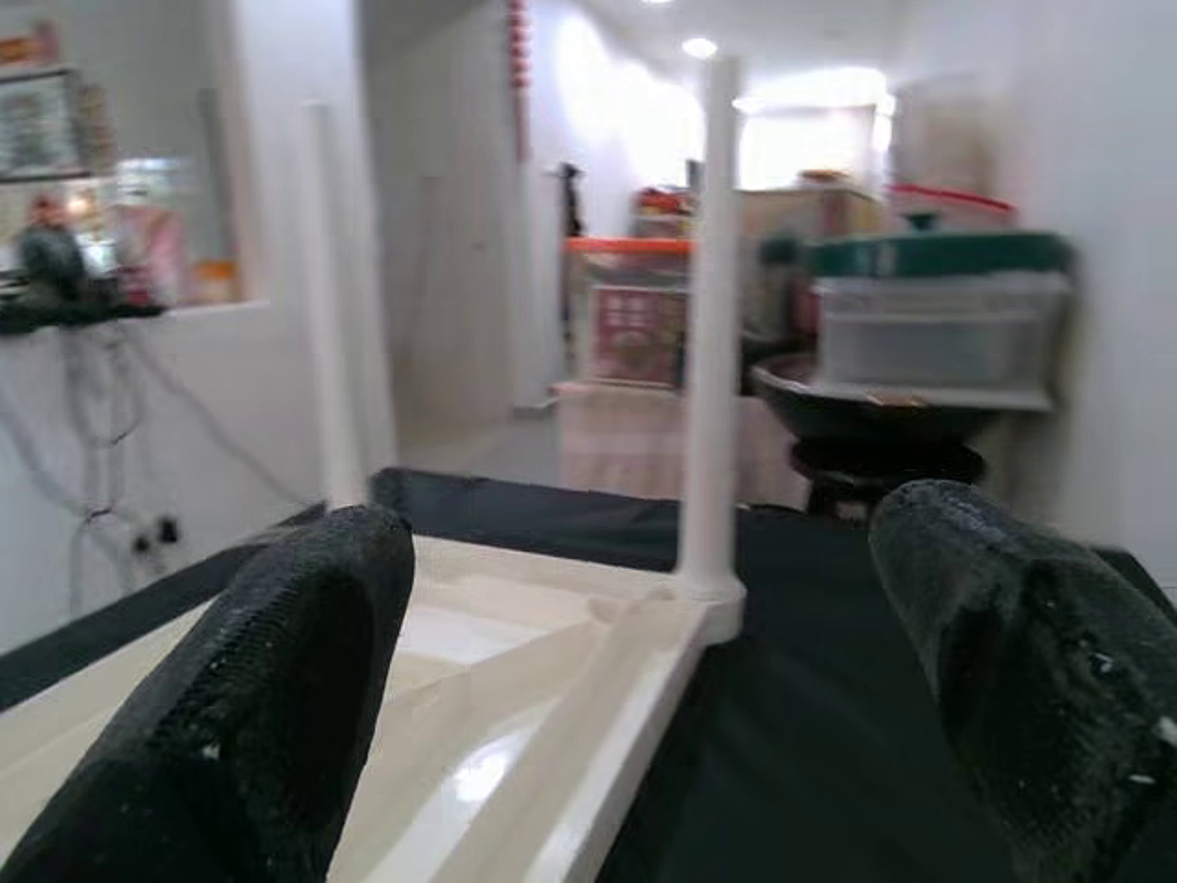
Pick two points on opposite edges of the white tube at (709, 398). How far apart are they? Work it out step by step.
Physical size ~ 36.6 cm
Edge pixels: (707, 96), (711, 641)
Apparent size = sqrt((711 - 707)**2 + (641 - 96)**2) = 545 px
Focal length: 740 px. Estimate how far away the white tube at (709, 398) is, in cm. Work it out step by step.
Distance = focal length * physical size / apparent size = 740 * 36.6 / 545 = 49.7 cm
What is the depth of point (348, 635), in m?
0.08
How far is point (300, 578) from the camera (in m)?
0.07
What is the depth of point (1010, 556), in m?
0.07
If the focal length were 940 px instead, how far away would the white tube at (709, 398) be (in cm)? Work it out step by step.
Distance = focal length * physical size / apparent size = 940 * 36.6 / 545 = 63.1 cm
